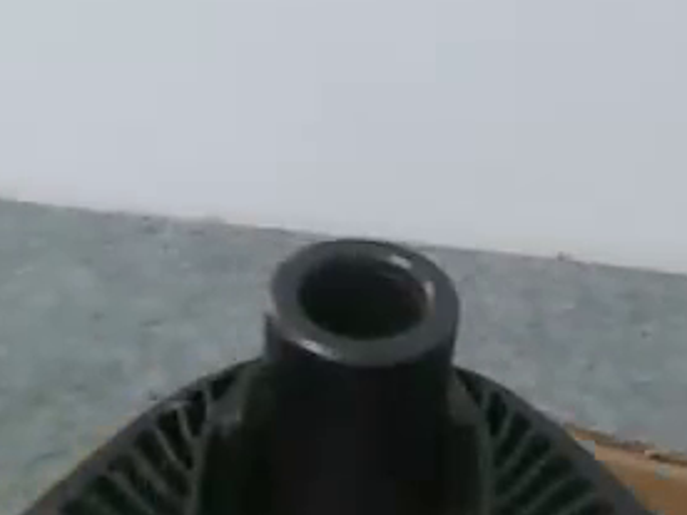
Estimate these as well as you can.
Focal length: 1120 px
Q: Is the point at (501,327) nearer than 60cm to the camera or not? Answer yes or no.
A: yes
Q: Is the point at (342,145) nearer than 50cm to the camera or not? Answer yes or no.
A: yes
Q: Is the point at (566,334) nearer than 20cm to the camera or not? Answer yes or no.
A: no
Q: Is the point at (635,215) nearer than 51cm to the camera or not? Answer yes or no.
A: yes
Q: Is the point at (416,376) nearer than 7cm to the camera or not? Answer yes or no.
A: no
